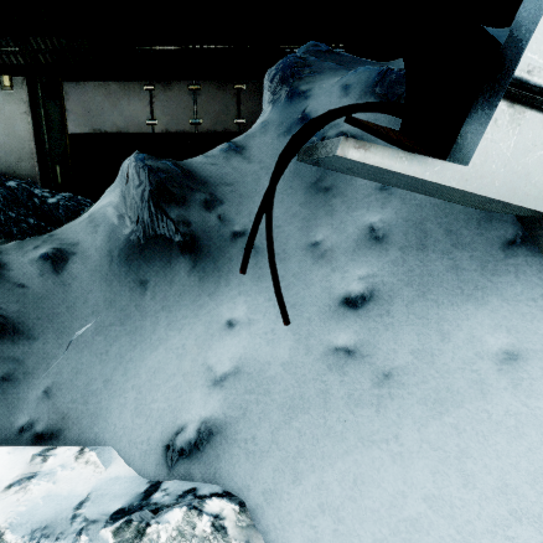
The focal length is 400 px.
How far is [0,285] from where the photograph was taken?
2391 millimetres

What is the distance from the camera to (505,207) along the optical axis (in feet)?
4.53

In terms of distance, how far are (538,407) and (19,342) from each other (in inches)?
93.0

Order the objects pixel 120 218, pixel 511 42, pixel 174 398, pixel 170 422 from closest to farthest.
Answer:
1. pixel 511 42
2. pixel 170 422
3. pixel 174 398
4. pixel 120 218

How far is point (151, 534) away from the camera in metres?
0.93

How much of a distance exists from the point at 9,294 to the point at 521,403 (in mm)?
2626

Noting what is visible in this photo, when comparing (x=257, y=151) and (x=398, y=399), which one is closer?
(x=398, y=399)

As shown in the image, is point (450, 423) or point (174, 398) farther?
point (174, 398)

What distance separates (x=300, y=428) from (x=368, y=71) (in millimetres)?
2081

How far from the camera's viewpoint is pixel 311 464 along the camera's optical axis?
118 cm

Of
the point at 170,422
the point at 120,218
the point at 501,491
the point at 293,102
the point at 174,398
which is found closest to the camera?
the point at 501,491

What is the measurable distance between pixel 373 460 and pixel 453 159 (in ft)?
3.00

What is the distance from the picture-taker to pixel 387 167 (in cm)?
111

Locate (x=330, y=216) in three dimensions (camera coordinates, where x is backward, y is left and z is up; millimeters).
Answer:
(-1975, -276, 253)

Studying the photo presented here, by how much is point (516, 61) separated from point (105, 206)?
2569mm

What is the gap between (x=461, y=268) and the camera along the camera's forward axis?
4.91 ft

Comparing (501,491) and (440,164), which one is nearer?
(501,491)

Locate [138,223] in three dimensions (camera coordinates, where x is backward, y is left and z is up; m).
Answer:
(-2.46, 0.83, 0.28)

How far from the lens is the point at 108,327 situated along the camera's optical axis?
6.93 ft

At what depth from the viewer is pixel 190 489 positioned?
47.2 inches

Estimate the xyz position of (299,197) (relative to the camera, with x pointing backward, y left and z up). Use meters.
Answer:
(-2.19, -0.14, 0.38)

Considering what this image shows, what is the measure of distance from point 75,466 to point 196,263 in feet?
3.80

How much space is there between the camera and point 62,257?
259 centimetres
